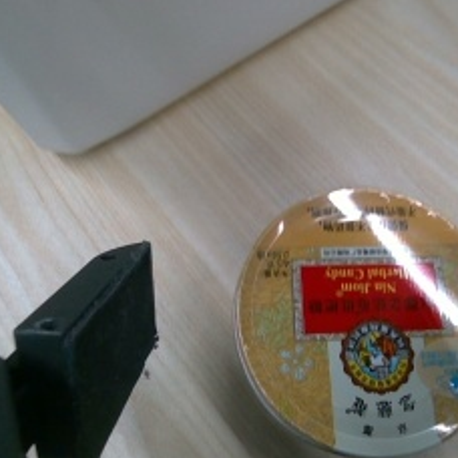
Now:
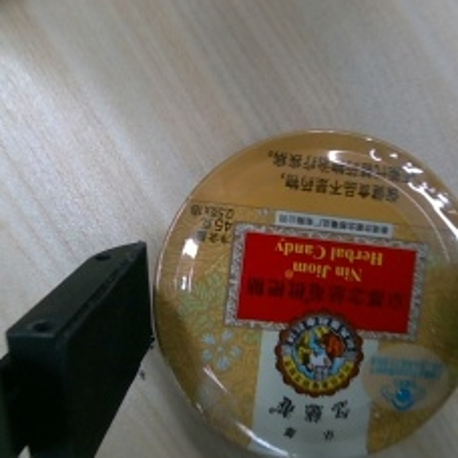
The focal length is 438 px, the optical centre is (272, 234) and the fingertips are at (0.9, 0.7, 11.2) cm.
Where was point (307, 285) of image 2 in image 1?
[355, 300]
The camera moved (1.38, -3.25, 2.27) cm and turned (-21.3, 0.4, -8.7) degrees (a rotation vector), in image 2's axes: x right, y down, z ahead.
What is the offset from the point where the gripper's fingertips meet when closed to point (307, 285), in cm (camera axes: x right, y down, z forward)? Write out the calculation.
Match in image 1: (355, 300)
Lens distortion: small
Corrected for the turn = (355, 300) rotated by (21.3, -0.4, 8.7) degrees = (354, 148)
Parallax in y = 148 - 285 = -137 px
Pixels from centre = 148 - 234 = -86 px
Depth = (focal length × move down - pixels from centre × move ahead) / parallax = (438 × (-3.25) - (-86) × 2.27) / (-137) = (-1423.5 - (-195.22)) / (-137) = -1228.28 / (-137) = 9.0 cm
Right of the camera = (x - centre x) × depth / focal length = (307 - 272) × 9.0 / 438 = 0.7 cm
Down from the camera = (y - centre y) × depth / focal length = (285 - 234) × 9.0 / 438 = 1.0 cm
From the fingertips = (right, down, depth) - fingertips = (0.7, 1.0, 9.0) - (0.9, 0.7, 11.2) = (-0.2, 0.3, -2.2) cm
Between the fingers? yes
